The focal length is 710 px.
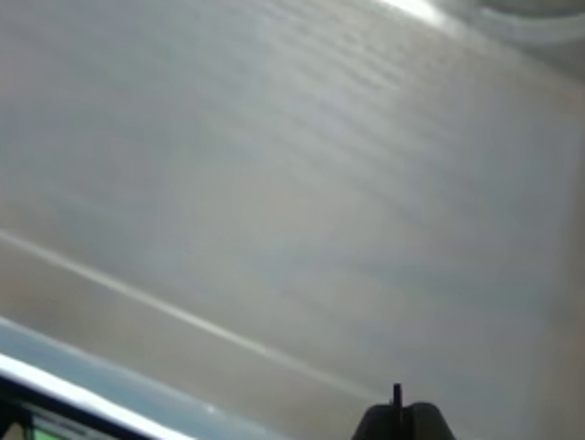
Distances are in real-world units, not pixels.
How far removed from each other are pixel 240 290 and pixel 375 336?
5.2 centimetres

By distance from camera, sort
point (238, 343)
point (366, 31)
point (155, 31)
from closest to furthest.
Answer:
point (366, 31) → point (155, 31) → point (238, 343)

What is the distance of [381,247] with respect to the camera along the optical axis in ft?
0.713

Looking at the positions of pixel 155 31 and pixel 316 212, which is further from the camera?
pixel 316 212

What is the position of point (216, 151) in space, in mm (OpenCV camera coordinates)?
(-21, -20, 212)

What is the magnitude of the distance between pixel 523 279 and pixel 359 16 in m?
0.096

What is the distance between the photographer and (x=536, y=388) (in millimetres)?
245

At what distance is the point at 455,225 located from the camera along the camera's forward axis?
7.85 inches

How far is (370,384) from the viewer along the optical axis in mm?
282

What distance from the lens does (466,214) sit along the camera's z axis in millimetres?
194

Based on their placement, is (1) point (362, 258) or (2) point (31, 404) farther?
(2) point (31, 404)

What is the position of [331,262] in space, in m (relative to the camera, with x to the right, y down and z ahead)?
(0.014, 0.014, 0.232)

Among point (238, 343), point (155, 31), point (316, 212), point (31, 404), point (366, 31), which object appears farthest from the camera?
point (31, 404)

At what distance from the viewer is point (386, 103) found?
0.579 feet

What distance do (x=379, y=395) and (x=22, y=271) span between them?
154 mm

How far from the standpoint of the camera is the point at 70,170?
24.4cm

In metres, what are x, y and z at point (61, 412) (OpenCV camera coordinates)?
(-0.110, 0.094, 0.367)

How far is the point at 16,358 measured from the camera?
13.78 inches

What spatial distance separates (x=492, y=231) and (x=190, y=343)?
15.5 cm

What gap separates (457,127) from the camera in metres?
0.173

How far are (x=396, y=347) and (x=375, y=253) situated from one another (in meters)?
0.051

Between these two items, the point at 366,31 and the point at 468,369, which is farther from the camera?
the point at 468,369

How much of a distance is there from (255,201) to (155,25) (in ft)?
0.205
